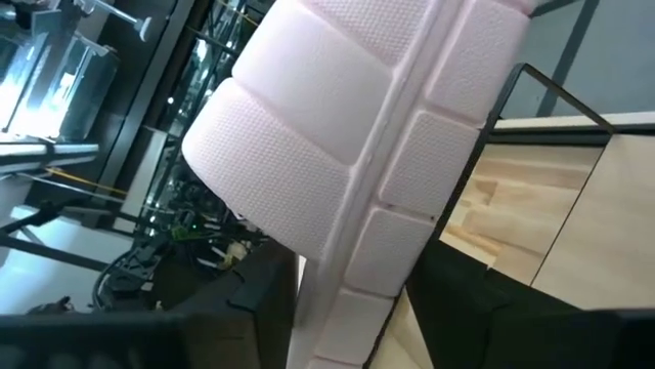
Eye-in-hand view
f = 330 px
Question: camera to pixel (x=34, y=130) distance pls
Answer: 292.6 centimetres

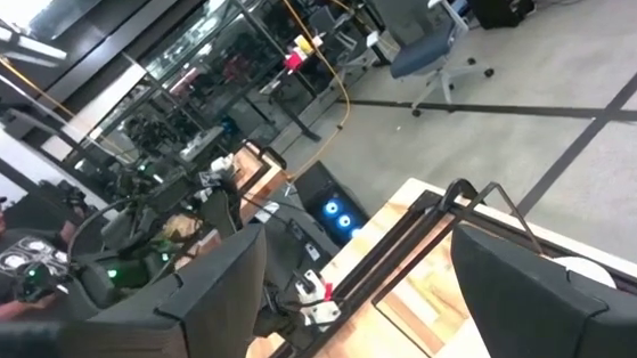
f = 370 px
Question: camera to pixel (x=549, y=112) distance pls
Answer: 199.3 centimetres

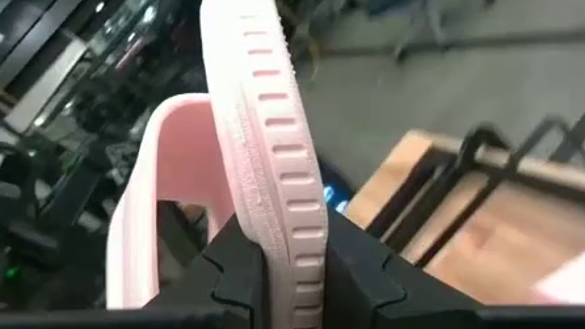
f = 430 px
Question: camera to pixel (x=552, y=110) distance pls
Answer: 175.2 centimetres

